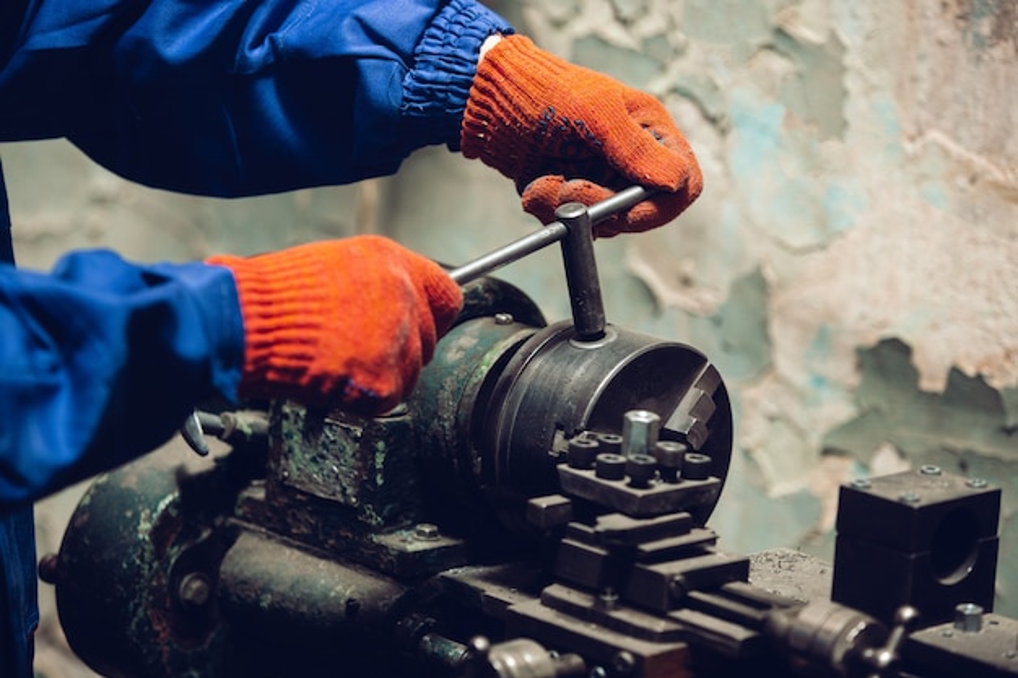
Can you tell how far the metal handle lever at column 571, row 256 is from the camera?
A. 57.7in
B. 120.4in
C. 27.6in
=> A
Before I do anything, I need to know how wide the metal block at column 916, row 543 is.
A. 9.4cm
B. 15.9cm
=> A
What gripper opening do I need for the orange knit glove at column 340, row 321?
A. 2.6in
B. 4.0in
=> B
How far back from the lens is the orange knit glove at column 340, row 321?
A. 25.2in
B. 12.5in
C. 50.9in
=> C
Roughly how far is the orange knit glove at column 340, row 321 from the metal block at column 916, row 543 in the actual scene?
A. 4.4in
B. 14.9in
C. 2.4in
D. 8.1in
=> B
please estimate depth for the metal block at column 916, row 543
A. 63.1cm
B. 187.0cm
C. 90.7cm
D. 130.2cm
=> D
